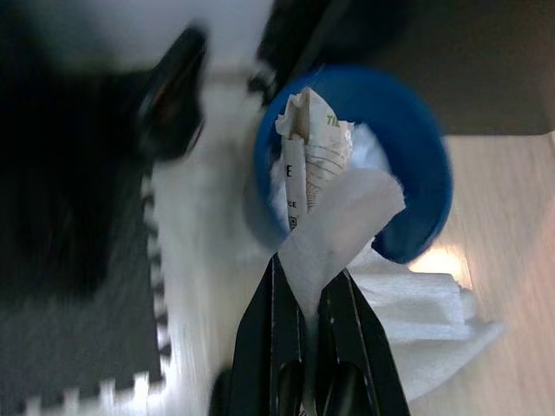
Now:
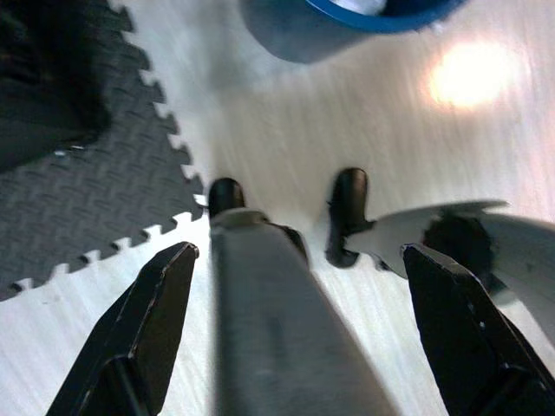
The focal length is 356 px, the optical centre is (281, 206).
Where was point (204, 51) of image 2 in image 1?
[207, 234]
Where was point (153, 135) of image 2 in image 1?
[139, 297]
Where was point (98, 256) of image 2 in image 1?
[38, 412]
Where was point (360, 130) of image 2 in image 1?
hidden
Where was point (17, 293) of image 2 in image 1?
out of view
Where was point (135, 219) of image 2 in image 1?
[93, 377]
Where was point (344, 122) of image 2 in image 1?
hidden
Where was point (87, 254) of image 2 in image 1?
[26, 407]
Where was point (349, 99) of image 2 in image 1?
hidden
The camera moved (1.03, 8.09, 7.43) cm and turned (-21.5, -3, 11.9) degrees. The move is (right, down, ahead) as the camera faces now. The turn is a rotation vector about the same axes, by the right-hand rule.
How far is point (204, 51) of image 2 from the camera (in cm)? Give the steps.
Same point in image 1: (207, 234)
Lens distortion: small
With the camera's turn undone = (207, 234) rotated by (21.5, 3, -11.9) degrees = (217, 112)
Disparity in y = 112 - 51 = 61 px
Pixels from centre = 112 - 206 = -94 px
Depth = (focal length · move down - pixels from centre · move ahead) / disparity = (356 · 8.09 - (-94) · 7.43) / 61 = (2880.04 - (-698.42)) / 61 = 3578.46 / 61 = 58.7 cm
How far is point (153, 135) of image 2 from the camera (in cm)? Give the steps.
Same point in image 1: (139, 297)
Lens distortion: small
With the camera's turn undone = (139, 297) rotated by (21.5, 3, -11.9) degrees = (172, 186)
Disparity in y = 186 - 135 = 51 px
Pixels from centre = 186 - 206 = -20 px
Depth = (focal length · move down - pixels from centre · move ahead) / disparity = (356 · 8.09 - (-20) · 7.43) / 51 = (2880.04 - (-148.6)) / 51 = 3028.64 / 51 = 59.4 cm
